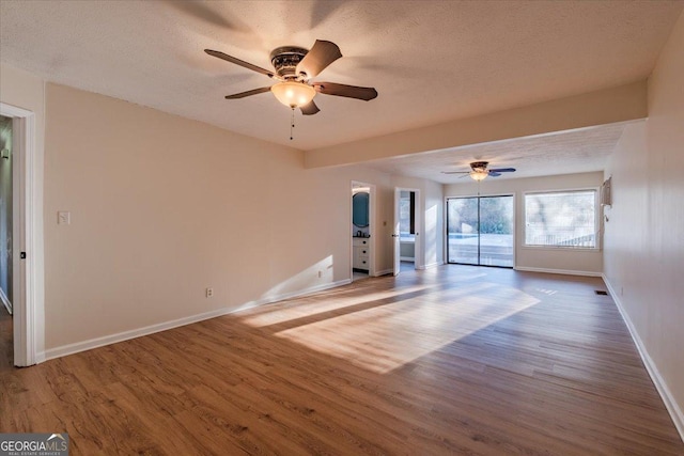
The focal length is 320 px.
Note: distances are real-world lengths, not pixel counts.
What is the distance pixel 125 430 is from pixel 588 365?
3.54 m

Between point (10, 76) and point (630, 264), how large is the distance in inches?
252

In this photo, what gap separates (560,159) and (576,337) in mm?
3851

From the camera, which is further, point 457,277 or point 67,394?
point 457,277

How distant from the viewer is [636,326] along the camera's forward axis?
3273mm

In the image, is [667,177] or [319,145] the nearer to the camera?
[667,177]

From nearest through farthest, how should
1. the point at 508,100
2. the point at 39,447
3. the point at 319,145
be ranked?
the point at 39,447 → the point at 508,100 → the point at 319,145

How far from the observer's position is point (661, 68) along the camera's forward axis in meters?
2.35

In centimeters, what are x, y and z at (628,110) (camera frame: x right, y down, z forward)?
(257, -105, 283)

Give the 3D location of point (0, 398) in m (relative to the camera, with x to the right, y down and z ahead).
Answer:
(-2.38, 1.19, 2.21)

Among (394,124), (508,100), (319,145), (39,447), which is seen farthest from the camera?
(319,145)

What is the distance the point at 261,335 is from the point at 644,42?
409cm

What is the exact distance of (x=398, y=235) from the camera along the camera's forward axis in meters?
7.51

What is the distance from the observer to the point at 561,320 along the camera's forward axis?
3961mm

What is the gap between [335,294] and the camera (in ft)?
18.0

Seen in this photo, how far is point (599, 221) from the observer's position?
724 cm

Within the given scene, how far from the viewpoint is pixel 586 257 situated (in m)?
7.34

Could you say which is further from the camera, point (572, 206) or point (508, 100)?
point (572, 206)

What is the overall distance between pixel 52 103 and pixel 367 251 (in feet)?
19.8

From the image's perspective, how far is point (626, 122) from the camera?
2.88 meters

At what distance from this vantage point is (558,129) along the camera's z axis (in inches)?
125

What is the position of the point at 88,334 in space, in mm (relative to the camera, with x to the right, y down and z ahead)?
(-2495, 1050, 3107)

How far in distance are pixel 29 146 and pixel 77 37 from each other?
3.90 feet
